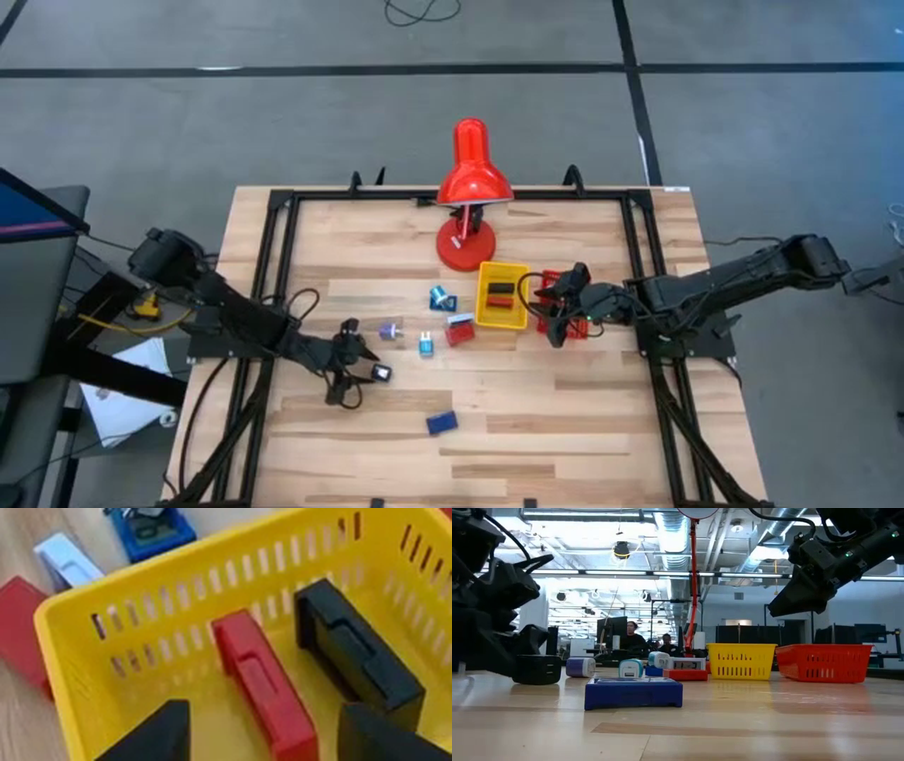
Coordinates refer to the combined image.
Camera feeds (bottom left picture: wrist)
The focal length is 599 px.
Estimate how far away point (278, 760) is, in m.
0.200
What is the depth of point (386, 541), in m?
0.249
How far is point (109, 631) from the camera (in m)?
0.235
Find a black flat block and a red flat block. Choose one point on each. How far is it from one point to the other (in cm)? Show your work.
Black flat block: pixel (359, 659), depth: about 21.4 cm
Red flat block: pixel (263, 695), depth: about 20.9 cm
Offset across the image: about 3.7 cm
Depth offset = 21.4 - 20.9 = 0.5 cm
Straight-line distance = sqrt(offset across the image^2 + depth offset^2) = sqrt(3.7^2 + 0.5^2) = 3.7 cm
